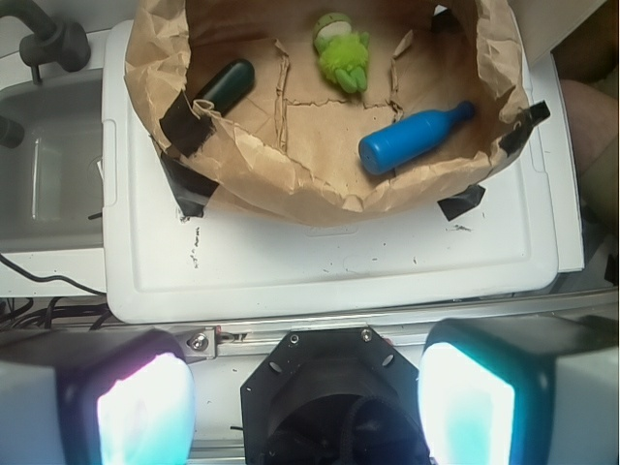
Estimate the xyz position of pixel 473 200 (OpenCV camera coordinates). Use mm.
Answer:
(152, -32, 267)

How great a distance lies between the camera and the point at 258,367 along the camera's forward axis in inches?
10.13

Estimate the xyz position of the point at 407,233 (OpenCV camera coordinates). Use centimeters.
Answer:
(9.9, -0.3, 28.1)

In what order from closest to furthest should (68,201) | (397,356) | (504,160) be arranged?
(504,160) → (397,356) → (68,201)

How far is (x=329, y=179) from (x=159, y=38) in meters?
0.17

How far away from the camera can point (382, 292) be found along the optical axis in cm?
27.7

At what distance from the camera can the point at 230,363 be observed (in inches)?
11.04

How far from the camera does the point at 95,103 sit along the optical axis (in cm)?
30.9

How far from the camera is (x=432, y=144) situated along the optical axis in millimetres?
262

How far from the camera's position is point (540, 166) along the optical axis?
0.28 metres

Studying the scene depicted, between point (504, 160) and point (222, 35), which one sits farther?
point (222, 35)

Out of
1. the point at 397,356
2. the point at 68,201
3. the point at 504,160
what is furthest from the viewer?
the point at 68,201

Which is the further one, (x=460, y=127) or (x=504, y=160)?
(x=460, y=127)

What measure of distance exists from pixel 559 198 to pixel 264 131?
0.28 metres

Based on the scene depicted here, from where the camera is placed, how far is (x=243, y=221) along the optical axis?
283 mm

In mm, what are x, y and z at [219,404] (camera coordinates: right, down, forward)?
(-67, 148, 278)

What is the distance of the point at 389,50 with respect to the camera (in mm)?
292

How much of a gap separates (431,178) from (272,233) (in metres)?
0.15

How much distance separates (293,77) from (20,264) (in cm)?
31.9

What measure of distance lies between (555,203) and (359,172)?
0.612ft

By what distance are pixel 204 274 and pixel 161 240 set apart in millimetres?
50

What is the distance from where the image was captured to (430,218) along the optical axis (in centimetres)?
28.1

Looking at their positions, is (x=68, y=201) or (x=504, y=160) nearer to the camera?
(x=504, y=160)
